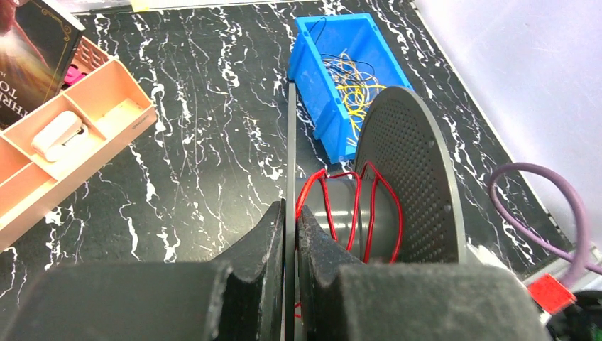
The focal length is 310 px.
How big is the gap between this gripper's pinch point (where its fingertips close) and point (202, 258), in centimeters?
33.0

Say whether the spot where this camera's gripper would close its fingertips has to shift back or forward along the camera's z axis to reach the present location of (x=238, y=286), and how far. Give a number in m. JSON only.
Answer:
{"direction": "back", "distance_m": 0.109}

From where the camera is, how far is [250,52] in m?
0.60

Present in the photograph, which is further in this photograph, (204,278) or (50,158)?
(50,158)

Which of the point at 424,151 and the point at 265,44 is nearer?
the point at 424,151

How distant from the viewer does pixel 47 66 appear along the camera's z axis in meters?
0.36

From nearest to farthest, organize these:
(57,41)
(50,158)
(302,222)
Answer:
(302,222) < (57,41) < (50,158)

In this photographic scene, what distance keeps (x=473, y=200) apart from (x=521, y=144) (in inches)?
8.60

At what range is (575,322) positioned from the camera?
264 mm

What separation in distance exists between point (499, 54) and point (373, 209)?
28.69 inches

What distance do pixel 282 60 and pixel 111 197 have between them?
395 millimetres

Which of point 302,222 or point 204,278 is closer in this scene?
point 204,278

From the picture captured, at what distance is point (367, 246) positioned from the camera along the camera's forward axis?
0.535 ft

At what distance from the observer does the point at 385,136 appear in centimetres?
18.5

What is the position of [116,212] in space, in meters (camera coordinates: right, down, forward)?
(-0.252, 0.054, 0.428)

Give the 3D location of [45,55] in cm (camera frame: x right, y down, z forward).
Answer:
(-28.7, -13.6, 34.8)

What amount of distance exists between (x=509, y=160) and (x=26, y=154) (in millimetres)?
854

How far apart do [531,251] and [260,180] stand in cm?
54.4

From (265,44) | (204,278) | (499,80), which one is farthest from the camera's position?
(499,80)

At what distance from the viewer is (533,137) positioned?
66.6 centimetres

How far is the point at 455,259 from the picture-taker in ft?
0.37

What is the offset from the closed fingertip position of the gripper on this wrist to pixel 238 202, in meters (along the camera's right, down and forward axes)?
(-0.087, 0.028, 0.330)

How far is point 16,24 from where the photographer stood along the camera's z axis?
33.3cm

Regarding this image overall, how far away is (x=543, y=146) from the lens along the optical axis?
0.65 meters

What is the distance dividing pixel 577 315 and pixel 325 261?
0.32 meters

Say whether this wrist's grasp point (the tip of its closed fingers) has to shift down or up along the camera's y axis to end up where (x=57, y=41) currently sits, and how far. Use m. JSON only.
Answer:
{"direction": "up", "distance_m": 0.164}

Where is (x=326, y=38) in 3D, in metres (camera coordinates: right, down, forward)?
(0.056, -0.248, 0.560)
